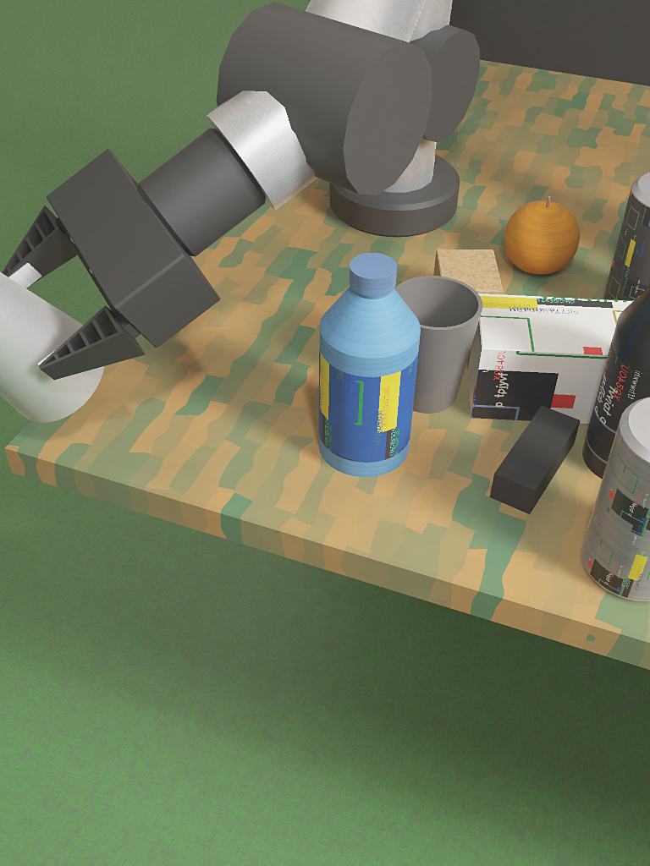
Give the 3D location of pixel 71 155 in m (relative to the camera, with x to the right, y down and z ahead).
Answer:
(-0.716, -0.786, 2.695)

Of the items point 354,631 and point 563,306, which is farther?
point 354,631

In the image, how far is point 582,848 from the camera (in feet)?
4.195

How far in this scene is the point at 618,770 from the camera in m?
1.361

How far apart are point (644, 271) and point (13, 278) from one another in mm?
483

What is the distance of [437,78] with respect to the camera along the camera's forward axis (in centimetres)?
82.1

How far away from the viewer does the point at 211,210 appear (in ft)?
2.010

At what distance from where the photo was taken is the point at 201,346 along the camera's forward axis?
79.0 cm

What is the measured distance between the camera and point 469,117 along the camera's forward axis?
3.638 feet

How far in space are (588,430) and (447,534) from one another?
5.30 inches

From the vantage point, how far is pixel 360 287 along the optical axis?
0.596m

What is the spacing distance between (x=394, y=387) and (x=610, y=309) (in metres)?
0.200

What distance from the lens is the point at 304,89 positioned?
58.4 cm

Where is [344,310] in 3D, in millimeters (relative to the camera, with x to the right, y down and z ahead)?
(13, -78, 610)

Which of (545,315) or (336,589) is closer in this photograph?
(545,315)

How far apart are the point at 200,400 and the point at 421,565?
228mm

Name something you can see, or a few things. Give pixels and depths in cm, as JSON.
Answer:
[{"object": "cup", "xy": [441, 343], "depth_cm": 67.6}]

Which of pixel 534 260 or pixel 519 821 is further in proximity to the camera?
pixel 519 821
